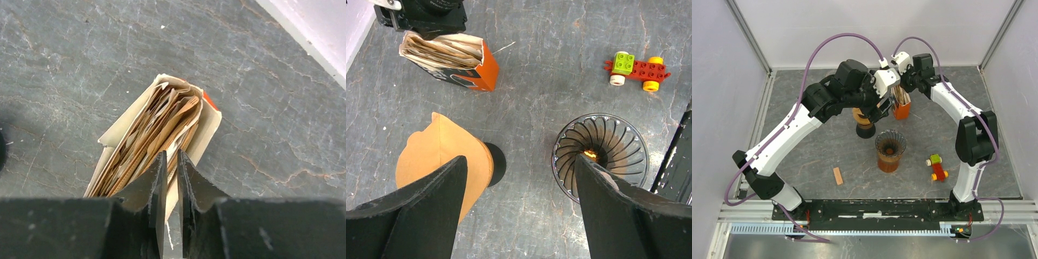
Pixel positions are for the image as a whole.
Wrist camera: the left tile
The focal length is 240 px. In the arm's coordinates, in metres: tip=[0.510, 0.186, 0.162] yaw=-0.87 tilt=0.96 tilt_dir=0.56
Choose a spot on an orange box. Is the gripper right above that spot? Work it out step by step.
Orange box: pixel (162, 129)
Where the gripper would land: (166, 154)
Gap right in the image ≈ -0.003 m
Gap up in the image ≈ 0.018 m
Image right, in the arm's axes = (cos(yaw), sin(yaw)) = (cos(-0.87), sin(-0.87)) = (0.645, -0.764)
Image up, in the arm's axes = (-sin(yaw), cos(yaw)) = (0.764, 0.645)
Move = gap right × image right + gap up × image up = -0.003 × (0.645, -0.764) + 0.018 × (0.764, 0.645) = (0.012, 0.014) m
Goal = tip + move = (0.510, 0.186) + (0.012, 0.014) = (0.522, 0.200) m
Distance to move = √(0.012² + 0.014²) = 0.018 m
Lined up (within 0.02 m)? 0.018 < 0.02, so yes
